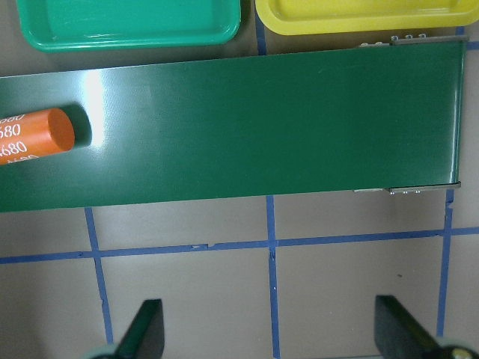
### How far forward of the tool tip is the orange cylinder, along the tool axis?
19.8 cm ahead.

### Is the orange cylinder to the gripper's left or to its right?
That's left.

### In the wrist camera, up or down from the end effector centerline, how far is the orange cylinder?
8.6 cm up relative to the gripper axis.

